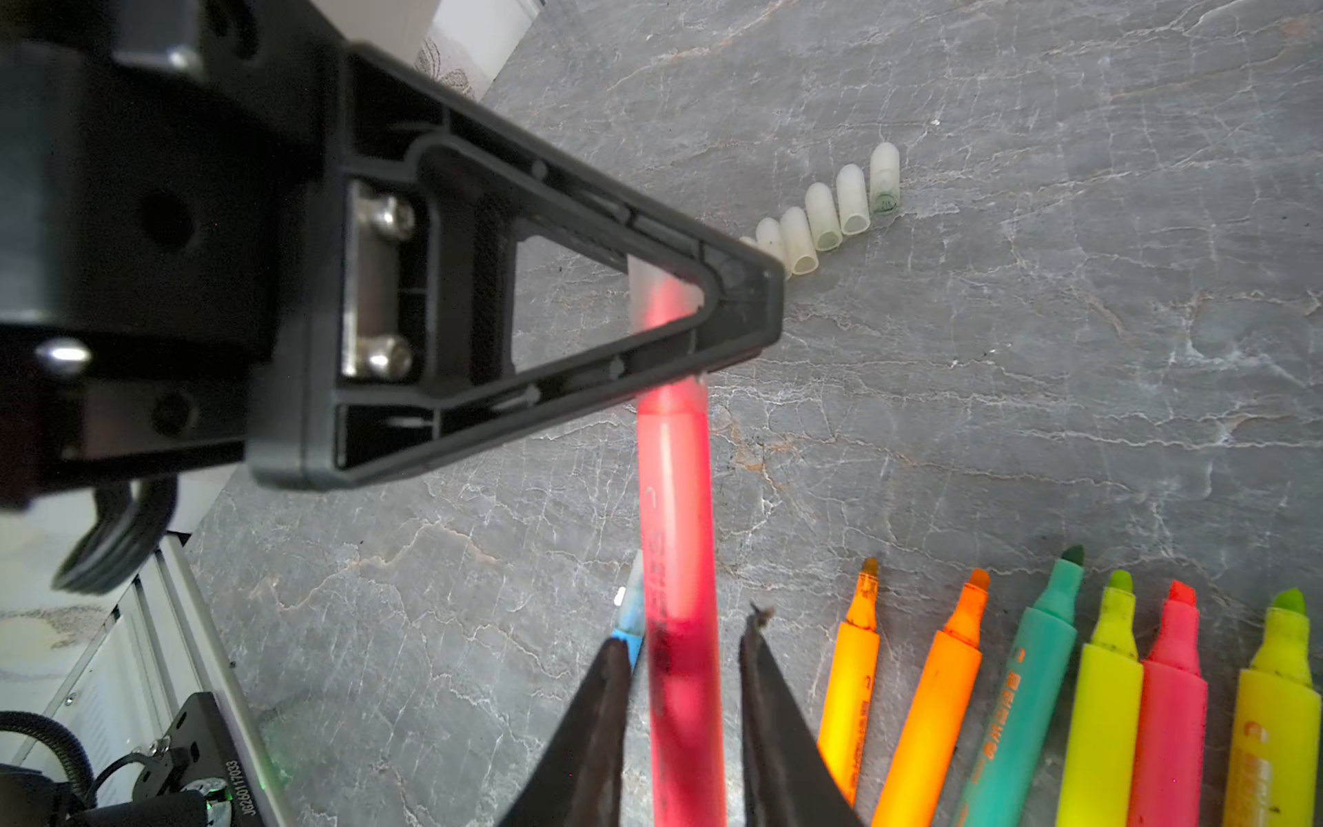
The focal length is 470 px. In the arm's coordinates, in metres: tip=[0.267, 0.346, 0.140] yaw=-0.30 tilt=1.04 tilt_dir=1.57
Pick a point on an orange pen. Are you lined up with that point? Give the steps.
Orange pen: pixel (916, 777)
Where the gripper would land if lowered straight down: (673, 664)
Error right in the picture ~ 0.033 m
Error up in the picture ~ -0.032 m
Picture right, in the arm's axes = (cos(yaw), sin(yaw)) = (cos(-0.30), sin(-0.30)) = (0.955, -0.296)
Picture up, in the arm's axes = (-sin(yaw), cos(yaw)) = (0.296, 0.955)
Move = error right * picture right + error up * picture up = 0.033 * (0.955, -0.296) + (-0.032) * (0.296, 0.955) = (0.022, -0.040) m
New position = tip + move = (0.267, 0.346) + (0.022, -0.040) = (0.289, 0.306) m
Distance to move = sqrt(0.022**2 + (-0.040)**2) = 0.046 m
Lined up (within 0.02 m)? 0.046 >= 0.02, so no
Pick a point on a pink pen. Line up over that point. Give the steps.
Pink pen: pixel (1173, 701)
Where the gripper would land if lowered straight down: (673, 664)
Error right in the picture ~ 0.108 m
Error up in the picture ~ -0.011 m
Picture right, in the arm's axes = (cos(yaw), sin(yaw)) = (cos(-0.30), sin(-0.30)) = (0.955, -0.296)
Picture up, in the arm's axes = (-sin(yaw), cos(yaw)) = (0.296, 0.955)
Move = error right * picture right + error up * picture up = 0.108 * (0.955, -0.296) + (-0.011) * (0.296, 0.955) = (0.100, -0.042) m
New position = tip + move = (0.267, 0.346) + (0.100, -0.042) = (0.367, 0.304) m
Distance to move = sqrt(0.100**2 + (-0.042)**2) = 0.108 m
Lined up to begin with (within 0.02 m)? 0.108 >= 0.02, so no
